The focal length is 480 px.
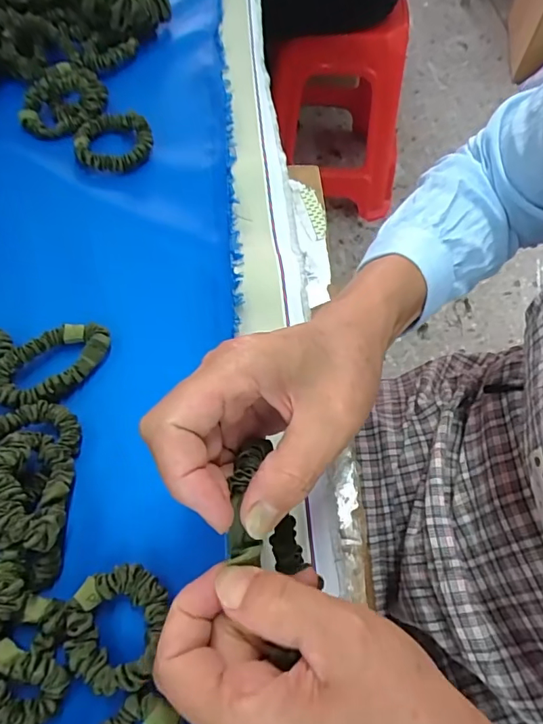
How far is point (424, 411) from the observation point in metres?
0.446

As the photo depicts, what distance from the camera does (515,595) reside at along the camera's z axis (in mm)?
337

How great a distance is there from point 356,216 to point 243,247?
3.533 feet

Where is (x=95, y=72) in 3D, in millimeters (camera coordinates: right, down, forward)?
(-175, -288, 479)

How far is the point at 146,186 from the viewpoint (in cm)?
41.4

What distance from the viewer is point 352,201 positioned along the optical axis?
1334 mm

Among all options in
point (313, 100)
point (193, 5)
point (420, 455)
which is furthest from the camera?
point (313, 100)

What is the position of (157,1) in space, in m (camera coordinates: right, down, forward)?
(-0.122, -0.387, 0.519)

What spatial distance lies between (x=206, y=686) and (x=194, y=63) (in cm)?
54.8

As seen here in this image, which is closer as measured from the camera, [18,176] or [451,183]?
[451,183]

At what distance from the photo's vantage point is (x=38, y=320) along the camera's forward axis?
44.8 centimetres

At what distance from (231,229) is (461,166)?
174 mm

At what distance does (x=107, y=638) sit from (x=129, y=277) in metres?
0.279

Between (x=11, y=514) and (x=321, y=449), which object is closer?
(x=321, y=449)

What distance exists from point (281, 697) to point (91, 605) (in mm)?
138

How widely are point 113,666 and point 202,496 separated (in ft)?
0.463

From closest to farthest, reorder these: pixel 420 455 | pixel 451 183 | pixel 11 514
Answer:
pixel 11 514
pixel 451 183
pixel 420 455

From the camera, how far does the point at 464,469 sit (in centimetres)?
39.0

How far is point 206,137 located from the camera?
1.453ft

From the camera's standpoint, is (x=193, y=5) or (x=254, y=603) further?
(x=193, y=5)

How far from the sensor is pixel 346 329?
0.232 m

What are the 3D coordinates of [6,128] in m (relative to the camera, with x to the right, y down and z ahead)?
(-0.238, -0.209, 0.433)

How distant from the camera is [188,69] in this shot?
0.503 metres
